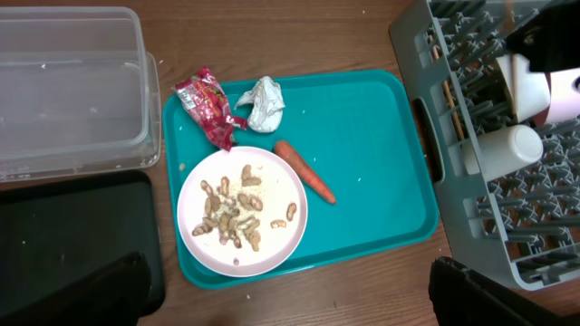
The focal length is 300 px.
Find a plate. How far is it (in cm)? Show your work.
Pixel: (271, 181)
Edge pixels: (177, 212), (306, 212)
Span in the image = 306 - 177 = 129 px
Physical span: about 18.7 cm
Distance from the camera = focal length * physical span / span in the image = 300 * 18.7 / 129 = 43.5 cm
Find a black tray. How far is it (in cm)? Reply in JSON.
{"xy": [73, 236], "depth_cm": 39.6}
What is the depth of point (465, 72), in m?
0.54
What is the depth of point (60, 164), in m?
0.37
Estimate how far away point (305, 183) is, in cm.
46.9
